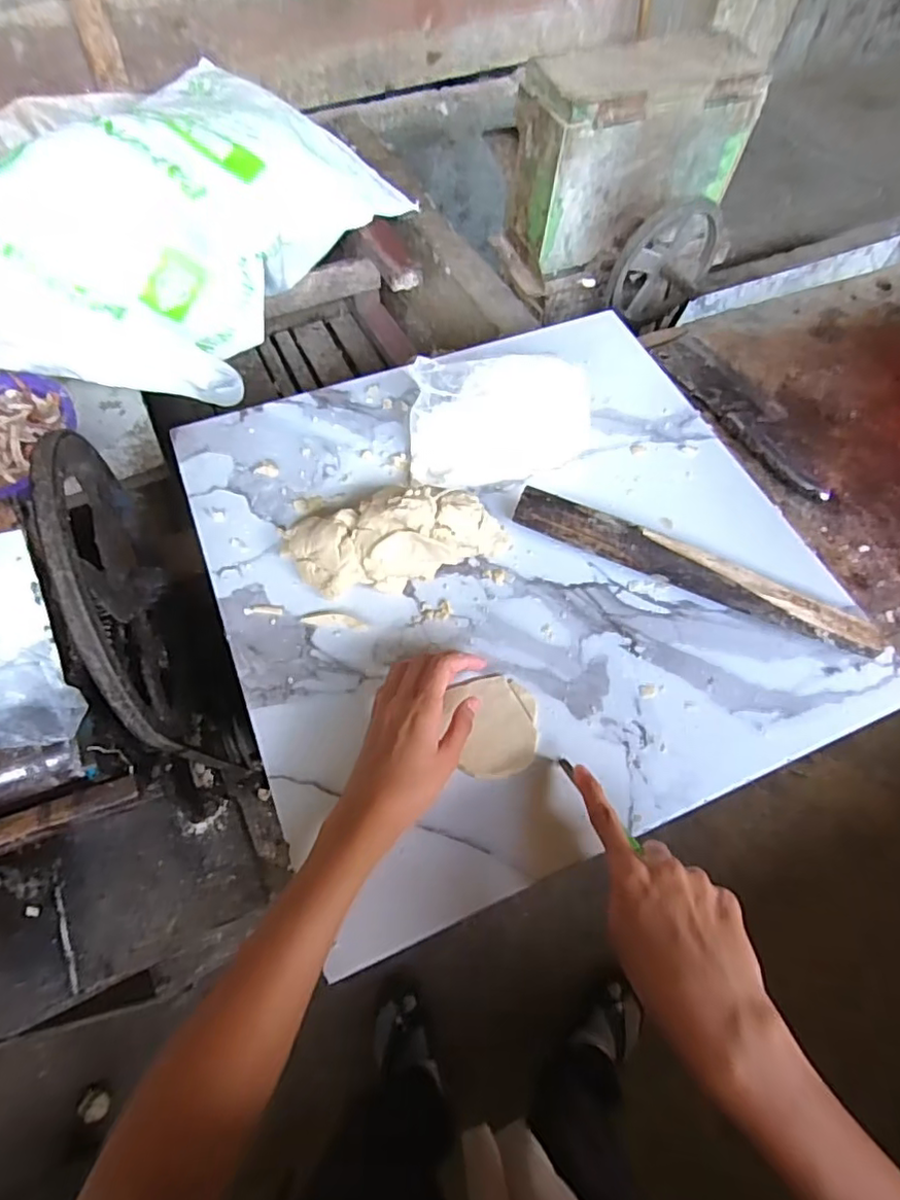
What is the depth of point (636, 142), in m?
0.86
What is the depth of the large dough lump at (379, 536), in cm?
50.1
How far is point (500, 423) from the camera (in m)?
0.52
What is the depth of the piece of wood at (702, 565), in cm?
51.2
